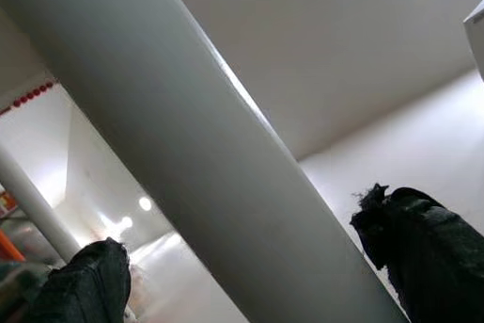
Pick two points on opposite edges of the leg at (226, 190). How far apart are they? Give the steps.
True size ~ 2.7 cm
Edge pixels: (177, 230), (283, 145)
Size in the image = sqrt((283 - 177)**2 + (230 - 145)**2) = 136 px
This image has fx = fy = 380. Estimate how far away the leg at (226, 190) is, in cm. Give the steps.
Distance = focal length * true size / size in the image = 380 * 2.7 / 136 = 7.5 cm
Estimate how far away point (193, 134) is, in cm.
6.8
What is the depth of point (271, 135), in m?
0.07
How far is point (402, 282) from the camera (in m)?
0.09
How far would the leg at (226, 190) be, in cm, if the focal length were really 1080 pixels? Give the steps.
Distance = focal length * true size / size in the image = 1080 * 2.7 / 136 = 21.4 cm
